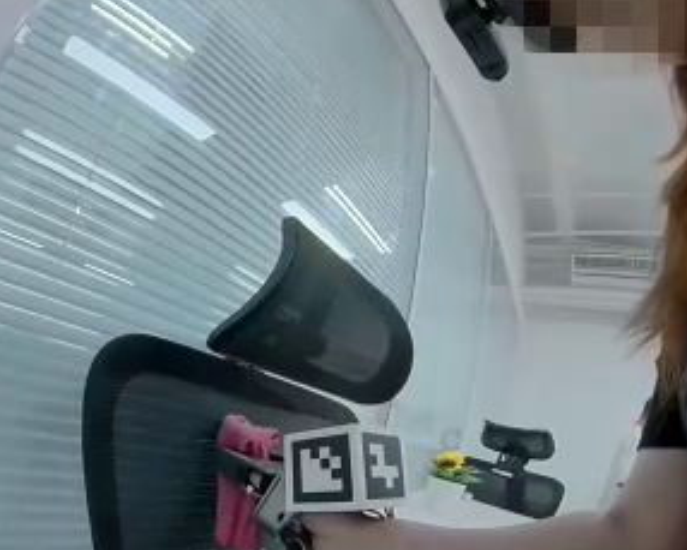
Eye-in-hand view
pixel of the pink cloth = <234, 519>
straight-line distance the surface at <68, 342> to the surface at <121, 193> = 0.202 meters
